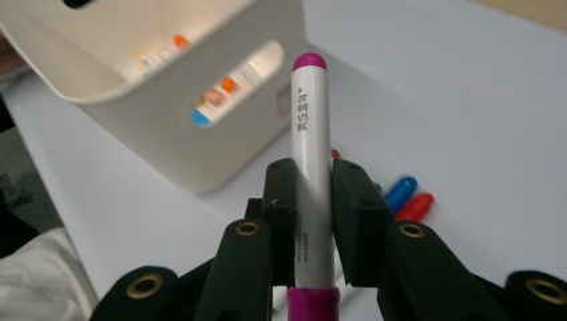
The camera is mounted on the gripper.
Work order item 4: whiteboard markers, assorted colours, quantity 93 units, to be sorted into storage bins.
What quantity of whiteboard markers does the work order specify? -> The work order specifies 93 units.
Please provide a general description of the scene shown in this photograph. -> A black gripper holds a white marker with magenta ends upright above a white table. Behind it stands an off-white plastic bin with an oval opening in its side, containing several items with orange and blue ends. Further markers, including ones with blue and red caps, lie on the table.
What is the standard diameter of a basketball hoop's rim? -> 18 inches (about 46 cm).
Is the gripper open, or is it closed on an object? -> The gripper is closed on an object.
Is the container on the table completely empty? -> No, it is not.
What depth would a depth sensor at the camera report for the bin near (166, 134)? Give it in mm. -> approx. 183 millimeters
